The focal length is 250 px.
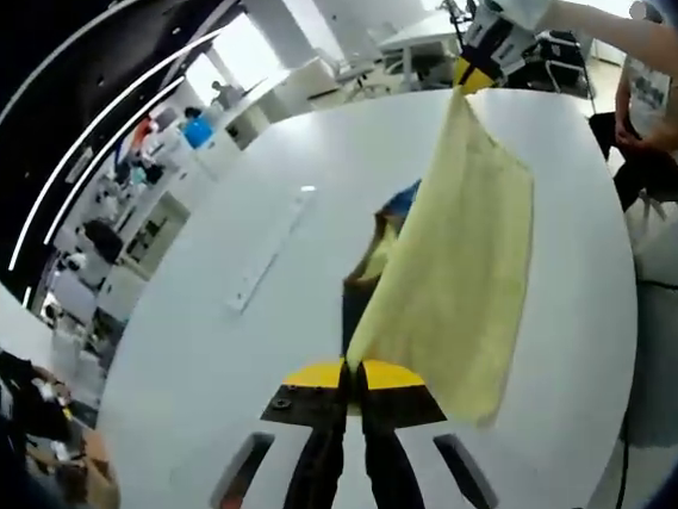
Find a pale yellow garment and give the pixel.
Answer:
(465, 259)

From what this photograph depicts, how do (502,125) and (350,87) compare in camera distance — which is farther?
(350,87)

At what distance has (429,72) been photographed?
1.83 metres

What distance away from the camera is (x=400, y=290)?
0.457 feet

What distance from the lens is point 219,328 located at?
0.41m

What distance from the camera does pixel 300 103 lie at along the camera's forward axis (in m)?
2.65

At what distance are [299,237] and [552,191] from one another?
16.94 inches

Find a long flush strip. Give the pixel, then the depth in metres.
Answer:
(271, 249), 0.471 metres

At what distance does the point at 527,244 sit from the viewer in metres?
0.24

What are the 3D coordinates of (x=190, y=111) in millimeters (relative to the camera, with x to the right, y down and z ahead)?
(-2229, -2095, 2819)

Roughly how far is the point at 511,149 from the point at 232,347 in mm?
590

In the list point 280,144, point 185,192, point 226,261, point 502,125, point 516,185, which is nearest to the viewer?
point 516,185

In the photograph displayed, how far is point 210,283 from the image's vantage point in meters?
0.51

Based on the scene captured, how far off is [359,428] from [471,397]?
4.84 inches

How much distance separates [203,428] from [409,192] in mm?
524

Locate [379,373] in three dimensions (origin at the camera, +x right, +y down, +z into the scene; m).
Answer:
(0.016, 0.049, 0.096)

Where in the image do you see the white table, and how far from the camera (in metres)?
[197,330], 0.444 metres

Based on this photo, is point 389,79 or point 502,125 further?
point 389,79

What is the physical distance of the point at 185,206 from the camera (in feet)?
6.14

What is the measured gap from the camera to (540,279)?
220 mm
